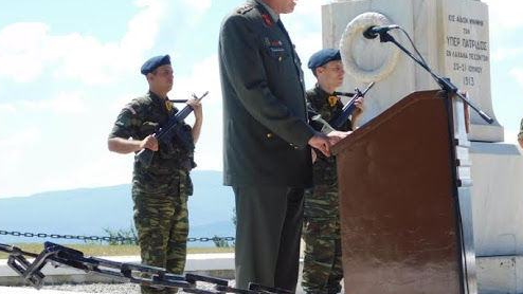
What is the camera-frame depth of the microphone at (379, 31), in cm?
510.2
